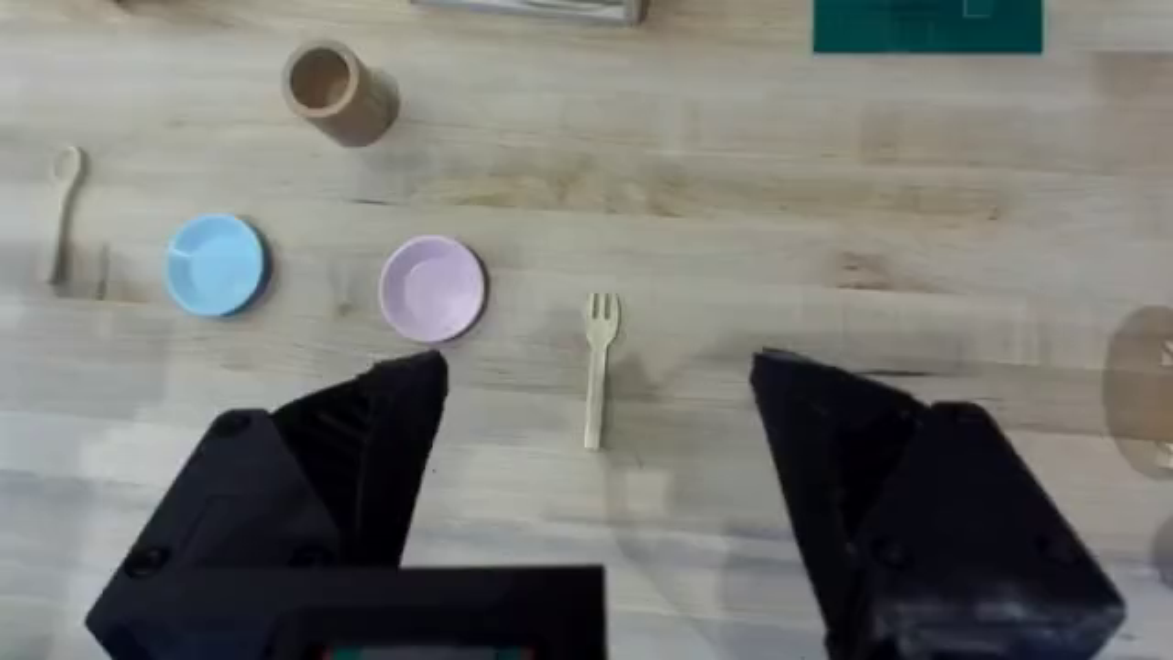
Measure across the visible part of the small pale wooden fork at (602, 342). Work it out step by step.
Physical size ~ 9.5 cm
Edges: (602, 294), (602, 424)
Apparent size = 424 - 294 = 130 px
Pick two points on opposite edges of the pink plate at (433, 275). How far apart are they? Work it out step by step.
Physical size ~ 7.9 cm
Edges: (380, 289), (484, 289)
Apparent size = 484 - 380 = 104 px
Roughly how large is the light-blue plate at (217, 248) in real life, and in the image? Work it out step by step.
Physical size ~ 7.8 cm
Edges: (215, 215), (215, 316)
Apparent size = 316 - 215 = 101 px
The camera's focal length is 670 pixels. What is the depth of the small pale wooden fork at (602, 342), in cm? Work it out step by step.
Depth = focal length * physical size / apparent size = 670 * 9.5 / 130 = 49.0 cm
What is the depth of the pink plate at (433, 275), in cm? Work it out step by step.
Depth = focal length * physical size / apparent size = 670 * 7.9 / 104 = 50.9 cm
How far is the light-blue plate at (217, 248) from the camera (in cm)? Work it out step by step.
Depth = focal length * physical size / apparent size = 670 * 7.8 / 101 = 51.7 cm
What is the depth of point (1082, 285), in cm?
46.4
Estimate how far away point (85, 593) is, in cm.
50.4
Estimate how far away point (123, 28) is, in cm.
54.9
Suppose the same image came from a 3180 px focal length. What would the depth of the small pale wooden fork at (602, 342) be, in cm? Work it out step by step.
Depth = focal length * physical size / apparent size = 3180 * 9.5 / 130 = 232.4 cm
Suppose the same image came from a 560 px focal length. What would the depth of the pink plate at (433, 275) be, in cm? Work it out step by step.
Depth = focal length * physical size / apparent size = 560 * 7.9 / 104 = 42.5 cm
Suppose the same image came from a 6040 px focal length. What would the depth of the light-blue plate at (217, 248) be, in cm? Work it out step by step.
Depth = focal length * physical size / apparent size = 6040 * 7.8 / 101 = 466.5 cm
